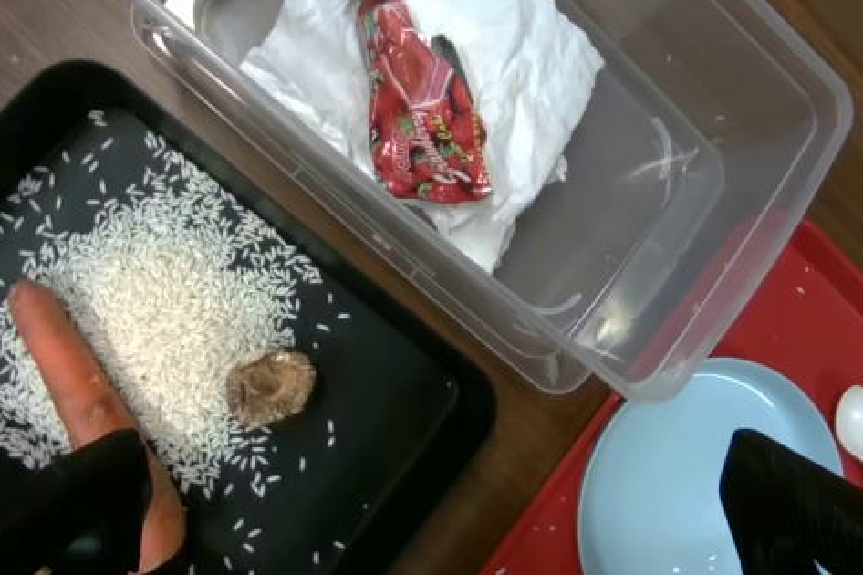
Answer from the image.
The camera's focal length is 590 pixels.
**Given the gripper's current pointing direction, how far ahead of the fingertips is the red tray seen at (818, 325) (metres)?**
0.263 metres.

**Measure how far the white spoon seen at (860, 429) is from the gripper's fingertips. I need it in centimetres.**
41.3 centimetres.

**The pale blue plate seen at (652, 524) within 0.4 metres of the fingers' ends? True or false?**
True.

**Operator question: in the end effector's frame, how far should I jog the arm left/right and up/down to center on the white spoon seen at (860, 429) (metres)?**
Right: 0.278 metres / down: 0.205 metres.

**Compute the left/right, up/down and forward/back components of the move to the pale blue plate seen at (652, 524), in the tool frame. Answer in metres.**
Right: 0.129 metres / down: 0.236 metres / forward: 0.179 metres.

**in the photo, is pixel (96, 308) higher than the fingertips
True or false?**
True.

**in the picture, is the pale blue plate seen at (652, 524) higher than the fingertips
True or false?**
False.

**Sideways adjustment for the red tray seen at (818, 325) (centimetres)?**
Right: 25.4 centimetres.

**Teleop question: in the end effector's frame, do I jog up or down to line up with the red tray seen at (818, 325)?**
Down.

